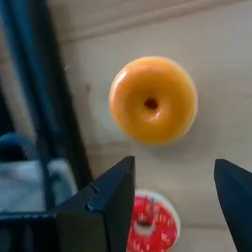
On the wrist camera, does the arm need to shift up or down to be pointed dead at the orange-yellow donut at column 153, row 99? For the fingers to point right at the orange-yellow donut at column 153, row 99, the wrist-cam view says move up.
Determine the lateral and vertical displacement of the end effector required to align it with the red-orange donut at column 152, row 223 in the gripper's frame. For the TCP to aim directly at the red-orange donut at column 152, row 223, the required in-plane correction is 1.4 cm to the left and 5.6 cm down.
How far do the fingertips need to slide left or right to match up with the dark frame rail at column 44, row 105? In the left-right direction, the dark frame rail at column 44, row 105 is displaced from the claw by 8.2 cm to the left.
